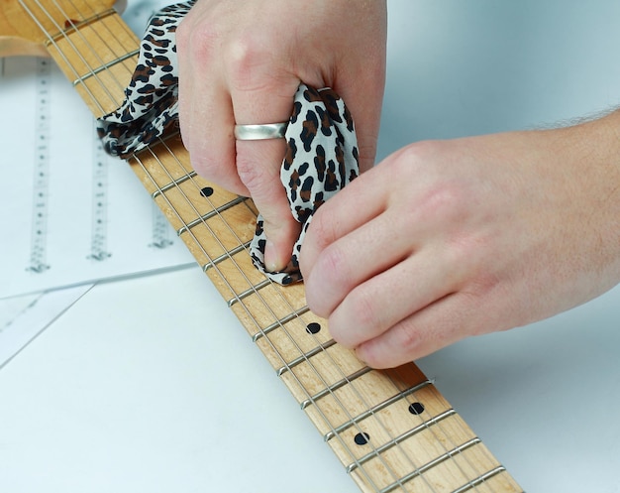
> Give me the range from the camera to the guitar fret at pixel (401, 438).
Close to 0.552 m.
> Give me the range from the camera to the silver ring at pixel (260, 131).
Close to 0.579 m.
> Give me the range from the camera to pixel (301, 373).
Close to 0.578 m.
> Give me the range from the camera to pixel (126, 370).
Close to 0.616 m.
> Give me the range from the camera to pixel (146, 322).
Close to 0.633 m.
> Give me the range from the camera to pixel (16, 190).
Close to 0.704 m.
